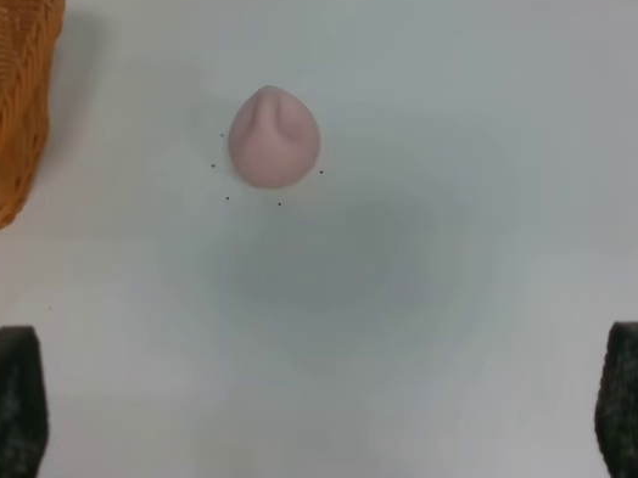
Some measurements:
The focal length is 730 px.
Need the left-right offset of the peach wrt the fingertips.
Left 0.016 meters.

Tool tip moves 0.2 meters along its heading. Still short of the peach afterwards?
Yes.

